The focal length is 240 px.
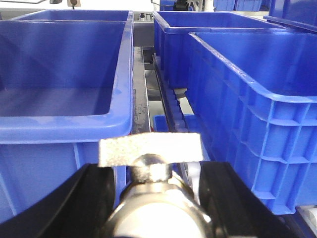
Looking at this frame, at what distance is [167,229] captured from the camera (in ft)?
0.265

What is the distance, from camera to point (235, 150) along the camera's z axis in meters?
0.348

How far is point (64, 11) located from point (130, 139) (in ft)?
2.951

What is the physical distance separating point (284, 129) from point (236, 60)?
1.371 ft

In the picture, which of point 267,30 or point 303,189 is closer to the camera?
point 303,189

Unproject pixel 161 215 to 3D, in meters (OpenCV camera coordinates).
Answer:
(0.003, 0.037, 0.084)

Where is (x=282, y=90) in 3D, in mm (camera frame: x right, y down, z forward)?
(369, -50, 696)

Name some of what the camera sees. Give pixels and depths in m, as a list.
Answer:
- silver metal valve (151, 151): 0.099 m

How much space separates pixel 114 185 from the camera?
4.77 inches

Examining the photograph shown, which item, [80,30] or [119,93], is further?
[80,30]

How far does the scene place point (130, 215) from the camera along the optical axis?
0.283 feet

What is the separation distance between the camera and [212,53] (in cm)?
42.7

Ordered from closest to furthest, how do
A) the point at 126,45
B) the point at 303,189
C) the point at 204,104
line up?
the point at 303,189, the point at 126,45, the point at 204,104

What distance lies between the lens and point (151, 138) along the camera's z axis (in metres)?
0.100

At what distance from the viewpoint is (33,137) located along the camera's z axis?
0.184m

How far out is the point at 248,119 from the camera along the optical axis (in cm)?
30.5

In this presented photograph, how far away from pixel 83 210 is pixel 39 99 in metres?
0.568

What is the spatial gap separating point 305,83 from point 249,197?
26.17 inches
